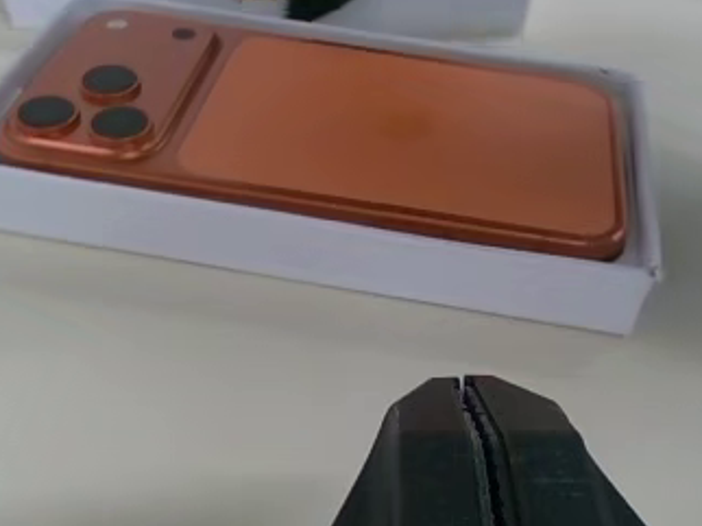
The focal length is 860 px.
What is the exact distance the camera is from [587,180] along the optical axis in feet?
0.695

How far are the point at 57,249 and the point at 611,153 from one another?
0.471ft

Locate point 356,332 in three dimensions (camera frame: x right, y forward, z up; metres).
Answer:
(0.001, 0.207, -0.017)

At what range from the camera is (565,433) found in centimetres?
7.6

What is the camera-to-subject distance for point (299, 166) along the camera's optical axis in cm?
20.9

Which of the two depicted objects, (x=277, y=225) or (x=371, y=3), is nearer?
(x=277, y=225)

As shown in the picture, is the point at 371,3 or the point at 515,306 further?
the point at 371,3

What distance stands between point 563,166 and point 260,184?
7.5cm

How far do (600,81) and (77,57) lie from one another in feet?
0.481

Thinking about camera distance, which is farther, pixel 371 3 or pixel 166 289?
pixel 371 3

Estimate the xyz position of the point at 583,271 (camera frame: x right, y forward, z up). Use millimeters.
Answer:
(53, 196, -2)

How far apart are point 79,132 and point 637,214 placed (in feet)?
0.454

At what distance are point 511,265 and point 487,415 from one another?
0.122 meters

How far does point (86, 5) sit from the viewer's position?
0.877 feet

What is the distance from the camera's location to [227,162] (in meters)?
0.209

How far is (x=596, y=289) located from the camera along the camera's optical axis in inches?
7.87

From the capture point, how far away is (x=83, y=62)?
23.8cm

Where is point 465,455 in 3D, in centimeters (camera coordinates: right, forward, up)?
(1.0, 7.3, -1.7)

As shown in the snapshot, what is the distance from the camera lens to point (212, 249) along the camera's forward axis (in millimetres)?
214

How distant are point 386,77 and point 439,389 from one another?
0.554ft

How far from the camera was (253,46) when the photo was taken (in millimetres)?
250
